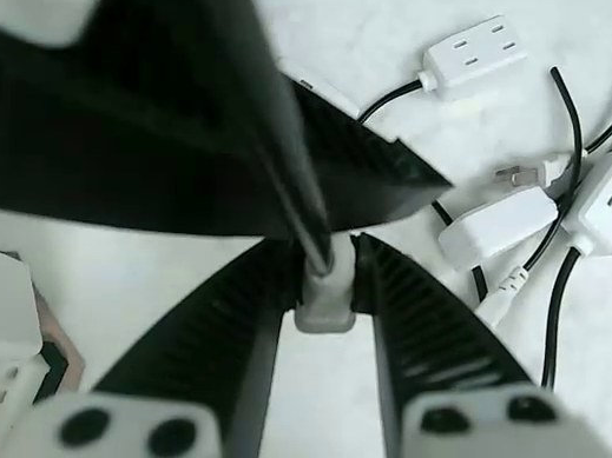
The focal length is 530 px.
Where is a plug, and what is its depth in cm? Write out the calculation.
Position in the image: (324, 306)
Opposite edges: (303, 283), (353, 283)
Size in pixels = 353 − 303 = 50 px
Actual size ≈ 1.1 cm
Distance = focal length × actual size ÷ size in pixels = 530 × 1.1 ÷ 50 = 11.7 cm
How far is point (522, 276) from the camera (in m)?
0.240
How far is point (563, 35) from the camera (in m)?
0.315
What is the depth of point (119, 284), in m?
0.249
